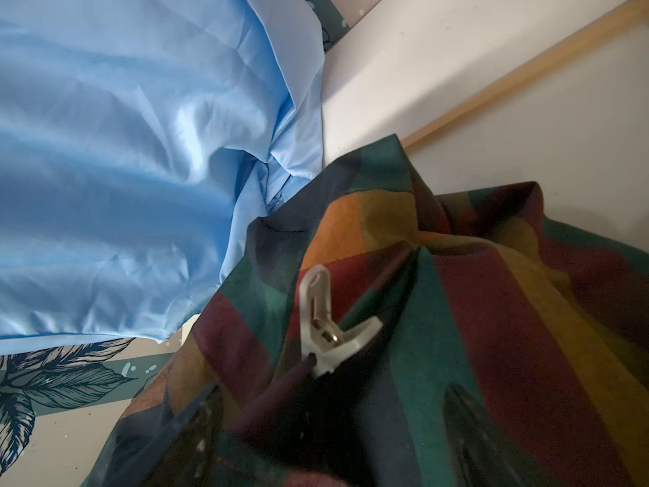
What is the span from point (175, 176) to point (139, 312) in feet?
0.488

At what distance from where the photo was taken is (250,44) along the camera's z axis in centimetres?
25.0

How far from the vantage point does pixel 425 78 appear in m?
0.310

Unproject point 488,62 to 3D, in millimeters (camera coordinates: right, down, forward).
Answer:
(162, -166, 264)

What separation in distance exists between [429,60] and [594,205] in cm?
22.0

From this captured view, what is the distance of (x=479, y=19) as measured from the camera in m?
0.276

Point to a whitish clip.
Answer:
(329, 333)

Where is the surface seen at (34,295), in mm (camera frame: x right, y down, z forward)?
(-272, 45, 261)

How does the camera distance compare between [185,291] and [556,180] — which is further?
[185,291]

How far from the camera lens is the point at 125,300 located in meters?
0.314

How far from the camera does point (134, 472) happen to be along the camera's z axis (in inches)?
2.42

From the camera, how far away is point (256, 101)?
0.293 m

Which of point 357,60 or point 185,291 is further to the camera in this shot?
point 357,60

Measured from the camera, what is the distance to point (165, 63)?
228 millimetres

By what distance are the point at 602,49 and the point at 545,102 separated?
45 millimetres

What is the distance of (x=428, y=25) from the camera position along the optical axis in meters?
0.318
